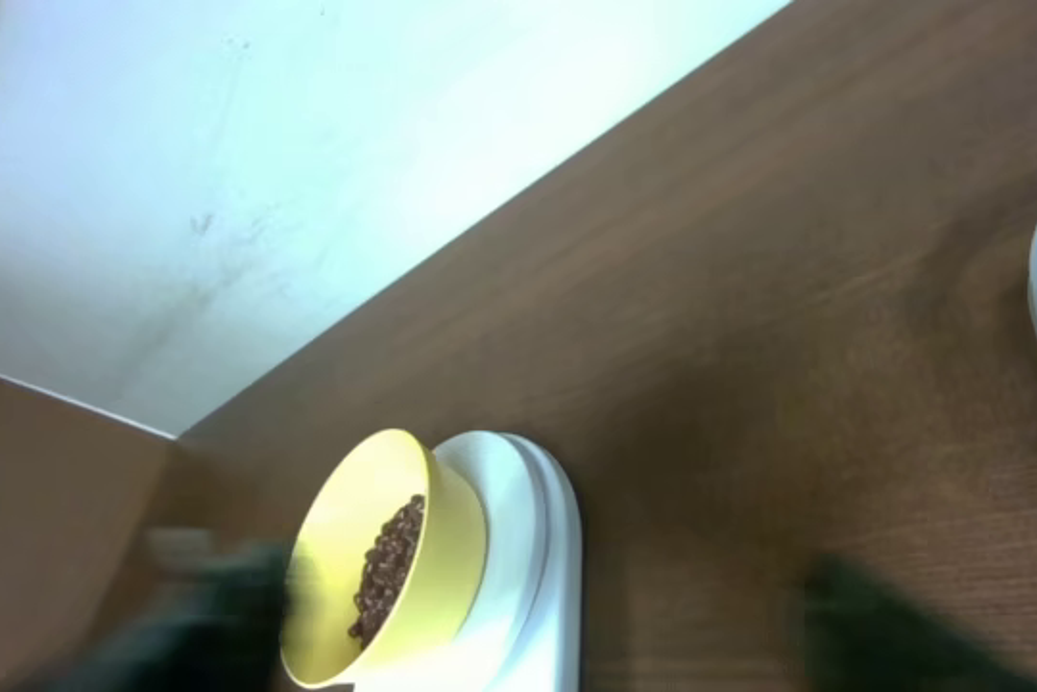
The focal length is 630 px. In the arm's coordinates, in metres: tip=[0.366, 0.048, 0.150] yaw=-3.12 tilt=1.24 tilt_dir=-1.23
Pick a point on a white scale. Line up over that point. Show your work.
White scale: at (513, 650)
Where the gripper would land: below the picture
Offset right in the picture ≈ -0.146 m
Offset up in the picture ≈ 0.037 m
Picture right, in the arm's axes = (cos(yaw), sin(yaw)) = (cos(-3.12), sin(-3.12)) = (-1.000, -0.022)
Picture up, in the arm's axes = (-sin(yaw), cos(yaw)) = (0.022, -1.000)
Move = offset right · picture right + offset up · picture up = -0.146 · (-1.000, -0.022) + 0.037 · (0.022, -1.000) = (0.147, -0.034) m
Target = tip + move = (0.366, 0.048) + (0.147, -0.034) = (0.513, 0.014) m
Distance to move = √(0.147² + (-0.034)²) = 0.151 m
Lined up already (within 0.02 m)? 0.151 ≥ 0.02, so no
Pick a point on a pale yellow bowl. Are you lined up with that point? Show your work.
Pale yellow bowl: at (390, 471)
Where the gripper would land: below the picture
Offset right in the picture ≈ -0.209 m
Offset up in the picture ≈ 0.131 m
Picture right, in the arm's axes = (cos(yaw), sin(yaw)) = (cos(-3.12), sin(-3.12)) = (-1.000, -0.022)
Picture up, in the arm's axes = (-sin(yaw), cos(yaw)) = (0.022, -1.000)
Move = offset right · picture right + offset up · picture up = -0.209 · (-1.000, -0.022) + 0.131 · (0.022, -1.000) = (0.212, -0.126) m
Target = tip + move = (0.366, 0.048) + (0.212, -0.126) = (0.578, -0.078) m
Distance to move = √(0.212² + (-0.126)²) = 0.247 m
Lined up (within 0.02 m)? 0.247 ≥ 0.02, so no
